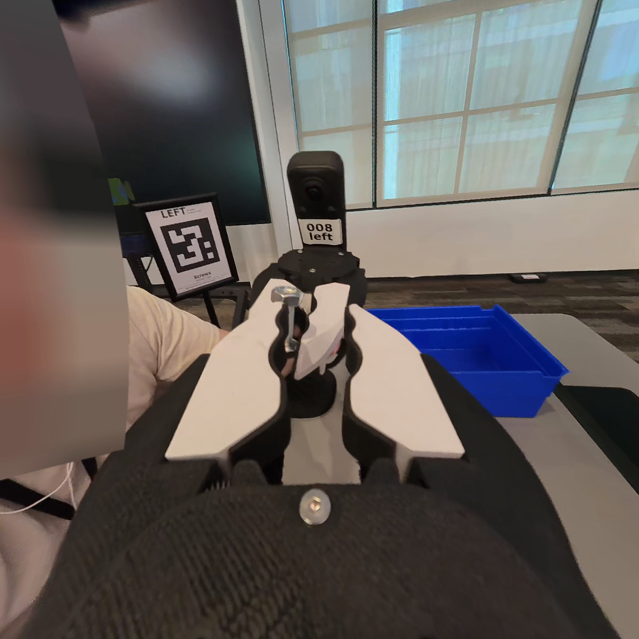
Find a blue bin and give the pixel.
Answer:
[484,366]

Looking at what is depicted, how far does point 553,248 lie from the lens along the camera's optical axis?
98.40 inches

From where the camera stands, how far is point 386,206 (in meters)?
2.667

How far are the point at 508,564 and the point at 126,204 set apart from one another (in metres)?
1.930

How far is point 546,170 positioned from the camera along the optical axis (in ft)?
7.615

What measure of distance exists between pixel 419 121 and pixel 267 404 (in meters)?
2.977

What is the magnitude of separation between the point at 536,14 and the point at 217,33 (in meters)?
2.380

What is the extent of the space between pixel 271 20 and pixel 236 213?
1.937m

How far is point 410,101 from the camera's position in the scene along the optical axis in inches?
89.50

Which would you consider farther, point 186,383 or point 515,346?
point 515,346

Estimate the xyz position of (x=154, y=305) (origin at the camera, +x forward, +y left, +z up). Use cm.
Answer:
(41.4, 25.5, 2.2)

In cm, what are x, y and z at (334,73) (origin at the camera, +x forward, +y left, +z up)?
(227.4, -13.1, 209.0)

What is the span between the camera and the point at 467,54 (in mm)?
2085

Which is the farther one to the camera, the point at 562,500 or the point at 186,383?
the point at 562,500

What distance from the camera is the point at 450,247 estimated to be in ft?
8.720

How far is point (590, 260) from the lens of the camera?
2493 mm

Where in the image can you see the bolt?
[288, 296]

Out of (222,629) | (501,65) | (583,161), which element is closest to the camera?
(222,629)

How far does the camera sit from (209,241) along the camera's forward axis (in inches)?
36.32
